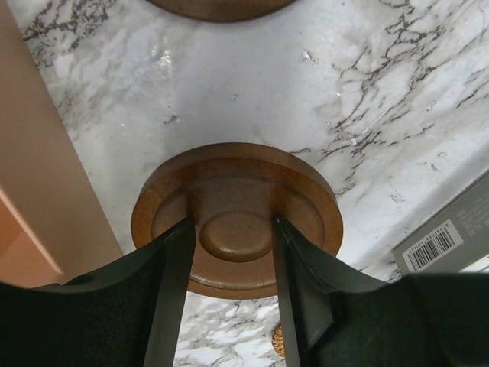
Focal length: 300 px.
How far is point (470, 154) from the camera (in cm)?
13.3
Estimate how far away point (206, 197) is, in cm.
14.0
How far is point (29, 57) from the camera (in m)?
0.11
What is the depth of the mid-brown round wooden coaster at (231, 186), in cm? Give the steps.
Actual size ≈ 10.3 cm
Edge pixels: (131, 220), (341, 220)
Size in pixels = 341 − 131 = 210 px
Distance = focal length × actual size / size in pixels = 300 × 10.3 / 210 = 14.7 cm
